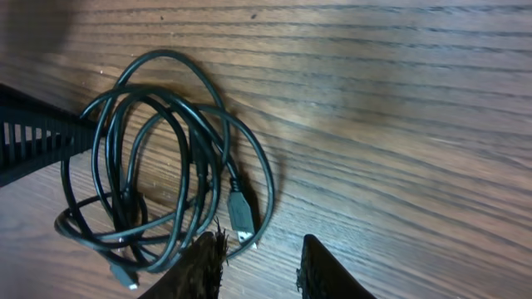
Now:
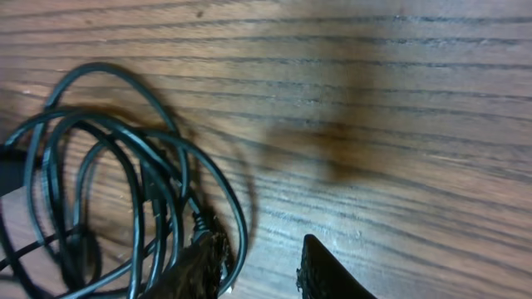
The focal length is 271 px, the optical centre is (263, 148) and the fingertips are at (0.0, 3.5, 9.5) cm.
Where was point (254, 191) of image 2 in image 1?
[283, 162]
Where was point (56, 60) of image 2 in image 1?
[130, 47]
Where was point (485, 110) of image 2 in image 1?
[475, 102]
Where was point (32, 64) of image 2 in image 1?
[110, 49]
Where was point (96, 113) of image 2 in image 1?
[160, 89]
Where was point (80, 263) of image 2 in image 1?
[127, 219]
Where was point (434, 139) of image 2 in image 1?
[434, 124]
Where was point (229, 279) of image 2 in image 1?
[254, 237]
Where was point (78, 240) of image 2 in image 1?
[128, 199]
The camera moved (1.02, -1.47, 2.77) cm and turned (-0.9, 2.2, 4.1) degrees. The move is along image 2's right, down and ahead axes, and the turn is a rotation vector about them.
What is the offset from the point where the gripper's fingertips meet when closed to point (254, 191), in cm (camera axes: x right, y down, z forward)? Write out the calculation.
Same point in image 1: (283, 162)
Lens distortion: small
Without the rotation = (283, 162) rotated by (0.9, -2.2, -4.1) degrees = (273, 157)
Shift in y = 157 - 191 = -34 px
Pixels from centre = 157 - 148 = 9 px
Depth = (focal length * move down - pixels from centre * move ahead) / shift = (271 * (-1.47) - 9 * 2.77) / (-34) = (-398.37 - 24.93) / (-34) = -423.3 / (-34) = 12.5 cm
Right of the camera = (x - centre x) * depth / focal length = (254 - 263) * 12.5 / 271 = -0.4 cm
Down from the camera = (y - centre y) * depth / focal length = (191 - 148) * 12.5 / 271 = 2.0 cm
Offset = (right, down, depth) - fingertips = (-0.4, 2.0, 12.5) - (0.0, 3.5, 9.5) = (-0.4, -1.5, 3.0) cm
Would the fingertips close on that exact spot? no
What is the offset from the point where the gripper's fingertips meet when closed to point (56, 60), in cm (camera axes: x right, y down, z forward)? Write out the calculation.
Same point in image 1: (130, 47)
Lens distortion: small
Without the rotation = (130, 47) rotated by (0.9, -2.2, -4.1) degrees = (109, 50)
Shift in x = 109 - 56 = 53 px
Pixels from centre = 109 - 263 = -154 px
Depth = (focal length * move right - pixels from centre * move ahead) / shift = (271 * 1.02 - (-154) * 2.77) / 53 = (276.42 - (-426.58)) / 53 = 703 / 53 = 13.3 cm
Right of the camera ~ -10.3 cm
Down from the camera ~ -4.4 cm
Offset = (right, down, depth) - fingertips = (-10.3, -4.4, 13.3) - (0.0, 3.5, 9.5) = (-10.3, -7.9, 3.8) cm
Would the fingertips close on that exact spot? no
